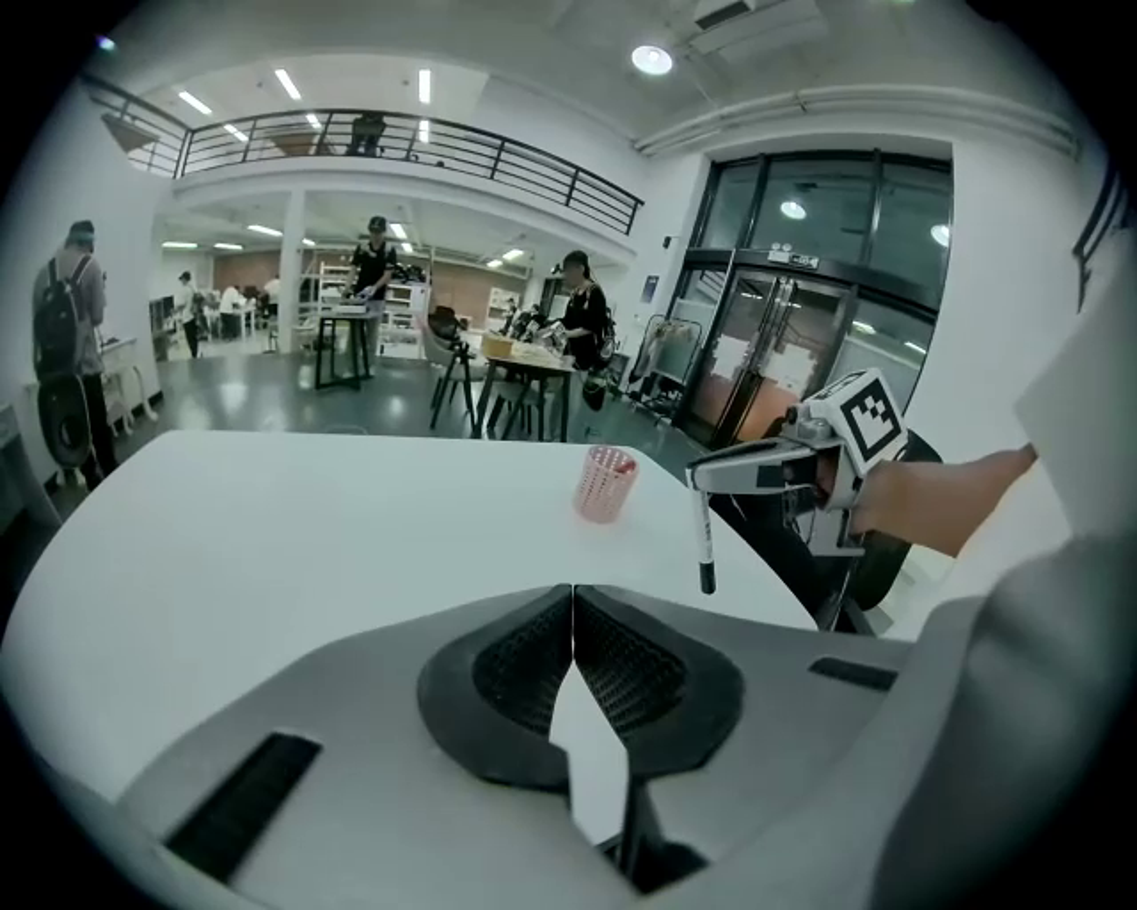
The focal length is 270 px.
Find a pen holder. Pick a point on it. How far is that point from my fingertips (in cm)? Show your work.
Where the fingertips would meet: at (589, 575), depth: about 11.0 cm
Pen holder: at (610, 475), depth: about 38.0 cm
Ahead = object depth - fingertip depth = 38.0 - 11.0 = 27.0 cm
Right of the fingertips: about 4.8 cm
Down from the fingertips: about -2.0 cm
Total distance = sqrt(ahead^2 + right^2 + down^2) = sqrt(27.0^2 + 4.8^2 + (-2.0)^2) = 27.5 cm
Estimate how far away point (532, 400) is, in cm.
187.1
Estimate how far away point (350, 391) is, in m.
2.22
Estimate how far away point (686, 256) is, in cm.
358.2
